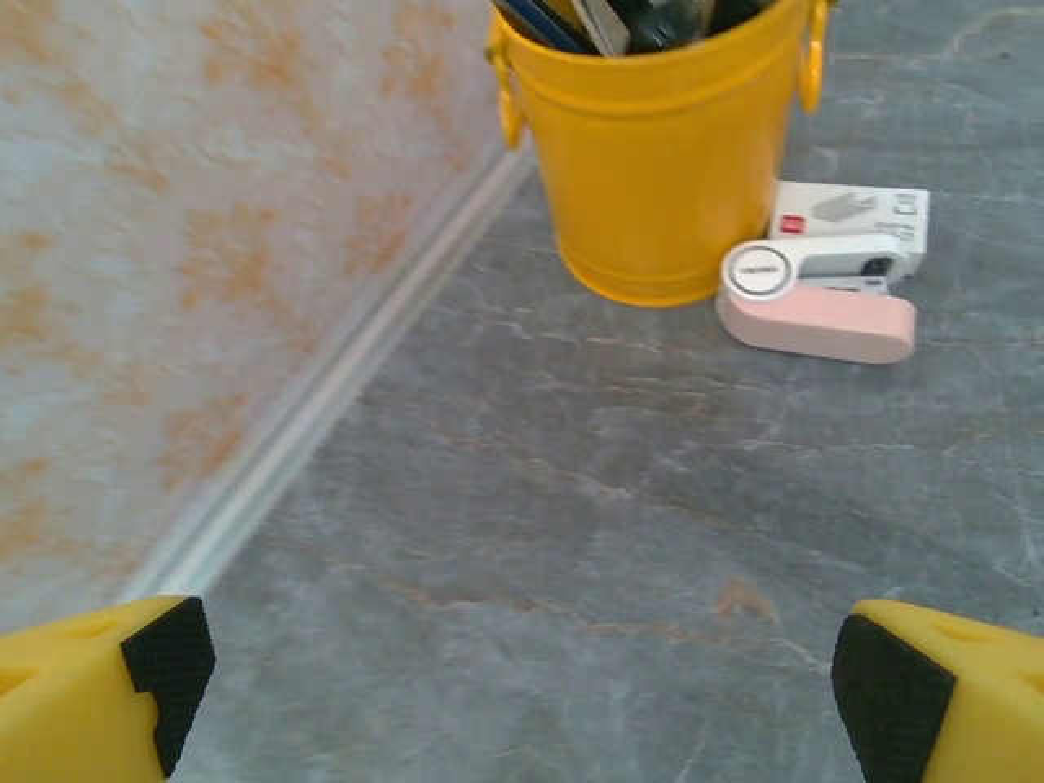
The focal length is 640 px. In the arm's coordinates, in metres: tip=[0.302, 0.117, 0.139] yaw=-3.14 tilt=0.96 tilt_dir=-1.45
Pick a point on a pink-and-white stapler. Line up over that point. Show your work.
Pink-and-white stapler: at (818, 304)
Where the gripper would land: (597, 691)
Gap right in the image ≈ 0.086 m
Gap up in the image ≈ 0.119 m
Image right, in the arm's axes = (cos(yaw), sin(yaw)) = (cos(-3.14), sin(-3.14)) = (-1.000, -0.002)
Image up, in the arm's axes = (-sin(yaw), cos(yaw)) = (0.002, -1.000)
Move = gap right × image right + gap up × image up = 0.086 × (-1.000, -0.002) + 0.119 × (0.002, -1.000) = (-0.086, -0.119) m
New position = tip + move = (0.302, 0.117) + (-0.086, -0.119) = (0.216, -0.002) m
Length of the move = √((-0.086)² + (-0.119)²) = 0.147 m
Lined up to begin with (within 0.02 m)? 0.147 ≥ 0.02, so no
